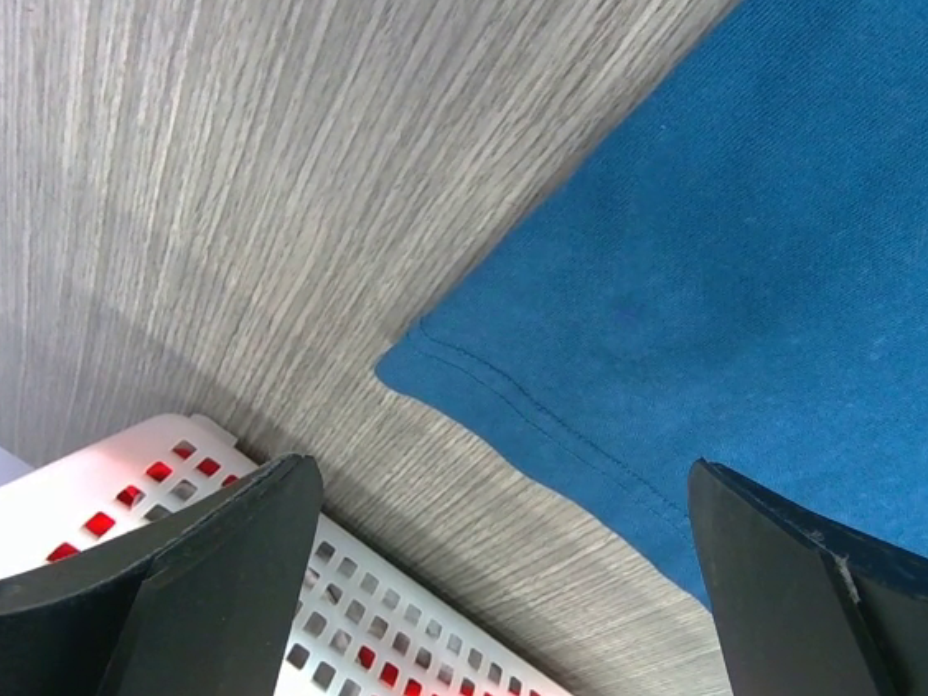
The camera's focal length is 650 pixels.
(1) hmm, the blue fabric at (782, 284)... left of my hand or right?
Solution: right
